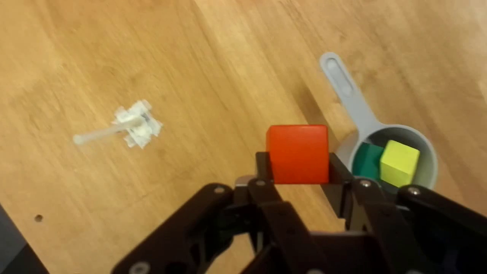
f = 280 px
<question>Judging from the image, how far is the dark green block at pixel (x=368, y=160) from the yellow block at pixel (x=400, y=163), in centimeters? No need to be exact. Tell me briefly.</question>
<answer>3 centimeters</answer>
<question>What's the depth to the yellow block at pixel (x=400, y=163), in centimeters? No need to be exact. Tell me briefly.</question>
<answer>27 centimeters or so.</answer>
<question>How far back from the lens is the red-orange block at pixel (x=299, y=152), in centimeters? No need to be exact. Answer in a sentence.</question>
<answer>Its depth is about 15 centimeters.</answer>
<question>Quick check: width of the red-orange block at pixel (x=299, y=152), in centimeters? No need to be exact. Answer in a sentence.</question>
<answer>My estimate is 3 centimeters.</answer>
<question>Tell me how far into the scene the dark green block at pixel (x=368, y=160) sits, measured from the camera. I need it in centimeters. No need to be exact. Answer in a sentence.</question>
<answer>It's about 28 centimeters away.</answer>
